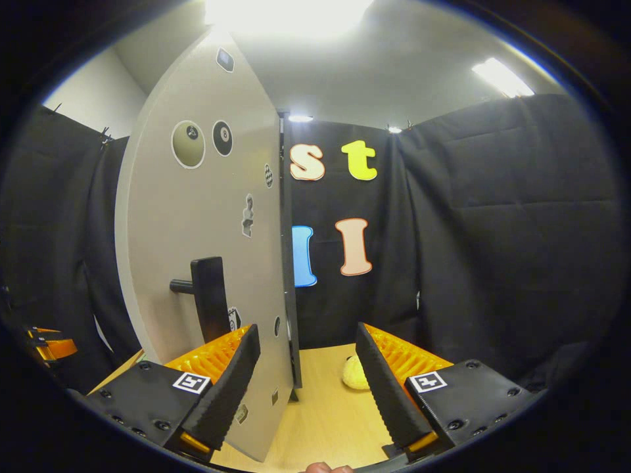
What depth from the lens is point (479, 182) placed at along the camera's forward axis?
2.171 feet

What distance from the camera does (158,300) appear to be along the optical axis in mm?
104

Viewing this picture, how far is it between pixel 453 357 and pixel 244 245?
3.382ft

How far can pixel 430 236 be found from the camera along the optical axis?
0.880m

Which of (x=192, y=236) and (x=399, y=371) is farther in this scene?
(x=192, y=236)

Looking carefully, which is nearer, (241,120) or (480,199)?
(241,120)

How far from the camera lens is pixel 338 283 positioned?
951 millimetres

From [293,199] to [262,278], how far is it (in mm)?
684

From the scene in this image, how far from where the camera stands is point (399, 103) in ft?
3.313

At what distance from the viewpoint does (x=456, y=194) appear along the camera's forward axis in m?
0.766

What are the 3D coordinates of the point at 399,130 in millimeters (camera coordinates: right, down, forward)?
(530, -747, 1073)

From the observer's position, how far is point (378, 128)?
109.2cm

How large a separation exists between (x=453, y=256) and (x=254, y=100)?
0.937 metres

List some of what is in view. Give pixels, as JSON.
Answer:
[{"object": "door", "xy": [201, 262]}, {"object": "dark handle", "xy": [207, 298]}]

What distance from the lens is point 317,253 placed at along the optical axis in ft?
3.084

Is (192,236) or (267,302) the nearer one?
(192,236)

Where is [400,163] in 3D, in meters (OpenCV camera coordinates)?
(0.479, -0.461, 1.043)

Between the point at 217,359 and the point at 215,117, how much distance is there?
0.805 feet
